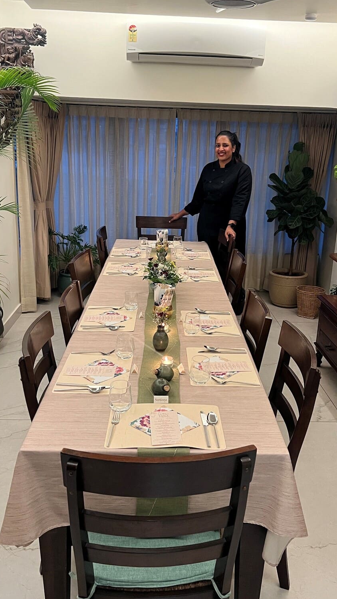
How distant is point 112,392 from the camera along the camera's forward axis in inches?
74.6

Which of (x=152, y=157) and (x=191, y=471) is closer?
(x=191, y=471)

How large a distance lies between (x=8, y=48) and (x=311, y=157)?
3.07 meters

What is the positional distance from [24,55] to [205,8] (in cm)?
153

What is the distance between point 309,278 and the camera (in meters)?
5.77

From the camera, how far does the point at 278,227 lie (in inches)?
208

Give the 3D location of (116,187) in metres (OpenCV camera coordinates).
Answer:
(-0.55, -1.19, 5.64)

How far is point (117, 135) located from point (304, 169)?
1943 mm

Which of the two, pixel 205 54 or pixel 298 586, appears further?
pixel 205 54

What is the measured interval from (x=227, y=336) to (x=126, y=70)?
3080 mm

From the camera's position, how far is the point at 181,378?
209 cm

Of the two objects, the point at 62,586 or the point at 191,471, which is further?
the point at 62,586

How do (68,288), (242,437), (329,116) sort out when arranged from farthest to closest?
(329,116) > (68,288) > (242,437)

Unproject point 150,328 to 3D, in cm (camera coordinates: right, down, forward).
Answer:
(-9, 14, 259)

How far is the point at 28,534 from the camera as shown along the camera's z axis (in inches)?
64.5

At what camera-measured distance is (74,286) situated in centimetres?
281

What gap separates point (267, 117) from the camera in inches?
215

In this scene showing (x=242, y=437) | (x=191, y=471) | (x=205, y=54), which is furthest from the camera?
(x=205, y=54)

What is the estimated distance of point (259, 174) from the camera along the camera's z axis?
563 centimetres

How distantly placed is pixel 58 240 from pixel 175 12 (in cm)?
254

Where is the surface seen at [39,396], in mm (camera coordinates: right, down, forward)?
(-821, 618, 3432)

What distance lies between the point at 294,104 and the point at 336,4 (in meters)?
1.08

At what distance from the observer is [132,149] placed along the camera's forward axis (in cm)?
555
